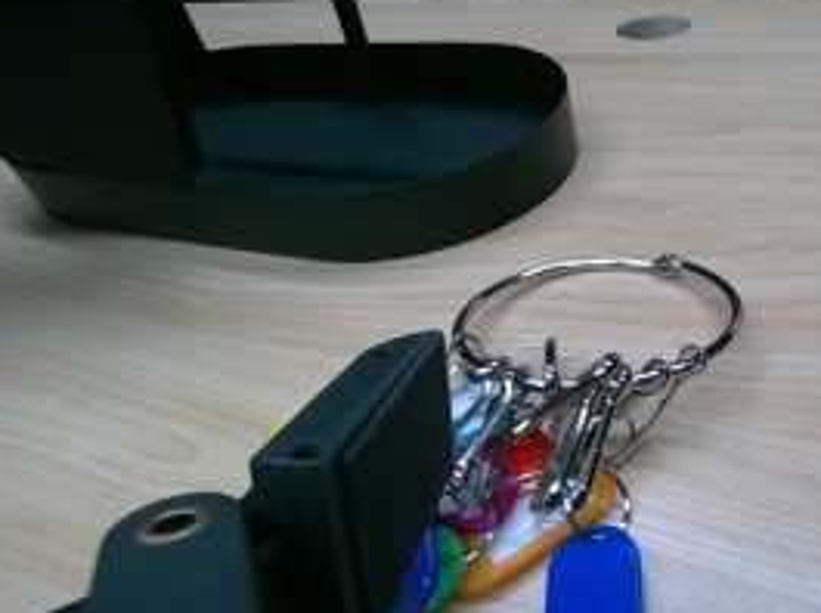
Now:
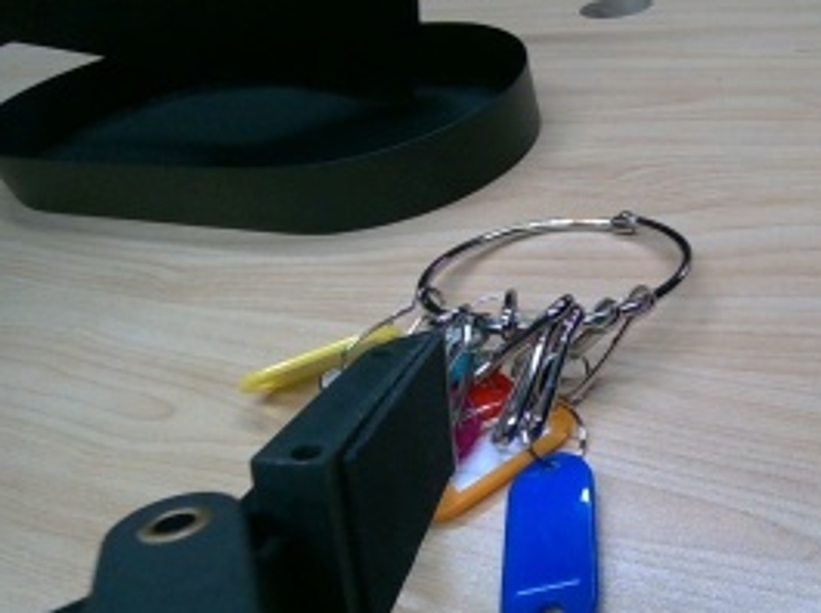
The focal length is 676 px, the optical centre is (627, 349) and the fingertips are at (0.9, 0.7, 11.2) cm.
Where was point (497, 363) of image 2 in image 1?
[537, 421]
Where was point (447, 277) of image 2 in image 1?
[482, 318]
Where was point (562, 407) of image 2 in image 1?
[606, 473]
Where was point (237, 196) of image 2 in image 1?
[265, 221]
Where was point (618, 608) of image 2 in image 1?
out of view
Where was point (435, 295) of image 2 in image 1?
[472, 343]
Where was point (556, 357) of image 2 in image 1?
[601, 420]
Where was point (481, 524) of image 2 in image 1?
[519, 601]
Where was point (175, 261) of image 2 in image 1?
[201, 285]
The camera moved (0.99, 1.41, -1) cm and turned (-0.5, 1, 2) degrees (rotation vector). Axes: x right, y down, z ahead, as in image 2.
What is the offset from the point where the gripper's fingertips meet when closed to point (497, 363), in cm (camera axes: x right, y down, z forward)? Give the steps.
In image 1: (537, 421)
Lens distortion: small
Corrected for the turn = (537, 421) rotated by (0.5, -1, -2) degrees = (528, 419)
Disparity in y = 419 - 363 = 56 px
Pixels from centre = 419 - 349 = 70 px
Depth = (focal length * move down - pixels from centre * move ahead) / disparity = (676 * 1.41 - 70 * (-1)) / 56 = (953.16 - (-70)) / 56 = 1023.16 / 56 = 18.3 cm
Right of the camera = (x - centre x) * depth / focal length = (497 - 627) * 18.3 / 676 = -3.5 cm
Down from the camera = (y - centre y) * depth / focal length = (363 - 349) * 18.3 / 676 = 0.4 cm
From the fingertips = (right, down, depth) - fingertips = (-3.5, 0.4, 18.3) - (0.9, 0.7, 11.2) = (-4.4, -0.3, 7.1) cm
Between the fingers? no
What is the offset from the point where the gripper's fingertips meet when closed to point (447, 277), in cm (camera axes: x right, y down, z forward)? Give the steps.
In image 1: (482, 318)
Lens distortion: small
Corrected for the turn = (482, 318) rotated by (0.5, -1, -2) degrees = (468, 317)
Disparity in y = 317 - 277 = 40 px
Pixels from centre = 317 - 349 = -32 px
Depth = (focal length * move down - pixels from centre * move ahead) / disparity = (676 * 1.41 - (-32) * (-1)) / 40 = (953.16 - 32) / 40 = 921.16 / 40 = 23.0 cm
Right of the camera = (x - centre x) * depth / focal length = (447 - 627) * 23.0 / 676 = -6.1 cm
Down from the camera = (y - centre y) * depth / focal length = (277 - 349) * 23.0 / 676 = -2.4 cm
From the fingertips = (right, down, depth) - fingertips = (-6.1, -2.4, 23.0) - (0.9, 0.7, 11.2) = (-7.0, -3.1, 11.8) cm
Between the fingers? no
